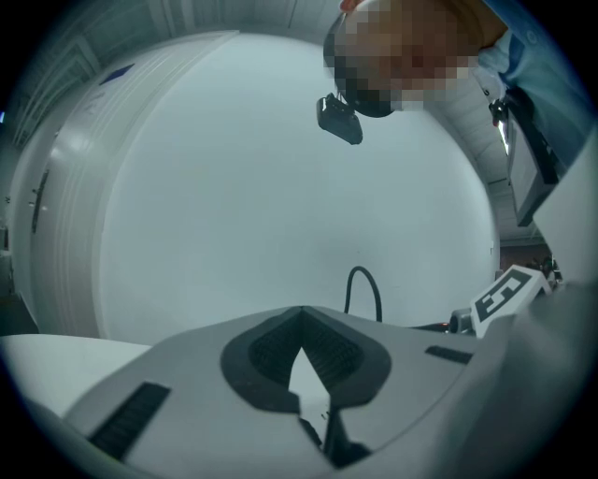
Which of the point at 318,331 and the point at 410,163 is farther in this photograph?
the point at 410,163

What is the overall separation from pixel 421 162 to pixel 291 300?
0.57 meters

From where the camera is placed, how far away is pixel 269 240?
28.2cm

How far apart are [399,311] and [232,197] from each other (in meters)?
0.53

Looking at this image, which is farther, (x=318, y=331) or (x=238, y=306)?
(x=238, y=306)

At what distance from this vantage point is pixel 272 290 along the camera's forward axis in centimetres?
28.8

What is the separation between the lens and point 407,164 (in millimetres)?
328

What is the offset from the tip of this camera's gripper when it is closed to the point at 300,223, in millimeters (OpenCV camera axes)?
(-6, -84, 178)

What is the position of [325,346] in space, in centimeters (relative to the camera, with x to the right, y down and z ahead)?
(1.6, 6.5, 7.2)

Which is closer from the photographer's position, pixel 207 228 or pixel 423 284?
pixel 207 228

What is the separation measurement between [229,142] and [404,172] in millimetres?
453

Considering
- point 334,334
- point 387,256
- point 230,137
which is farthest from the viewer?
point 387,256

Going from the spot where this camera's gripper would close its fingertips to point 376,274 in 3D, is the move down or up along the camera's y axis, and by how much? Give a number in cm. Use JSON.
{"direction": "down", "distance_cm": 3.9}

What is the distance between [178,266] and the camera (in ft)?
0.81

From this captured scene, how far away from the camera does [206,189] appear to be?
25.1 cm

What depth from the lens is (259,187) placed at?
0.27m

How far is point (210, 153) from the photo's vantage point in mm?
245

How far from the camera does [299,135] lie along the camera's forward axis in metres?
0.28

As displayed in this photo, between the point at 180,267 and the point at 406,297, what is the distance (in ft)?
1.94

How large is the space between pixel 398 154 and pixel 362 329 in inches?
18.22

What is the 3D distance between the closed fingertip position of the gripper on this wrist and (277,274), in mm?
188

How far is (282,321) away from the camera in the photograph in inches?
3.13

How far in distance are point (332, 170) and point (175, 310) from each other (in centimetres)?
48.6

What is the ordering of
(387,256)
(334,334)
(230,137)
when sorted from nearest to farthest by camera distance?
(334,334) → (230,137) → (387,256)

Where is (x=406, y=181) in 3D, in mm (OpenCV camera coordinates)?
(303, -161, 327)

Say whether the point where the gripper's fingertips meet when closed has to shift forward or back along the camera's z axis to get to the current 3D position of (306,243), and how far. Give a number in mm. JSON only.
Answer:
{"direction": "forward", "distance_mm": 184}

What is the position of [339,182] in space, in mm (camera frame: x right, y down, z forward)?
(89, -123, 296)
